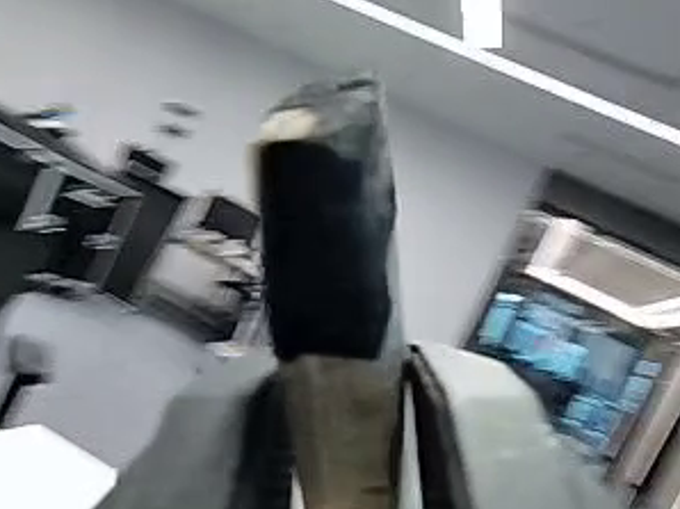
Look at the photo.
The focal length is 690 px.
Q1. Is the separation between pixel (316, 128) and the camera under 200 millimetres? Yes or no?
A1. Yes

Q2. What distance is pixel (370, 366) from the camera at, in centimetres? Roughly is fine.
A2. 8 centimetres or so.

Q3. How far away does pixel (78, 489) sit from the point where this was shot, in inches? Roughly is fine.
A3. The depth is 27 inches.

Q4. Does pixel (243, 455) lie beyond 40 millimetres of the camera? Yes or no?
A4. Yes

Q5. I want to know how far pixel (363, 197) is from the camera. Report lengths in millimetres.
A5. Around 74 millimetres.

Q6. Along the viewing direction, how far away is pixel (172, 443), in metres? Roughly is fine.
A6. Its depth is about 0.07 metres.

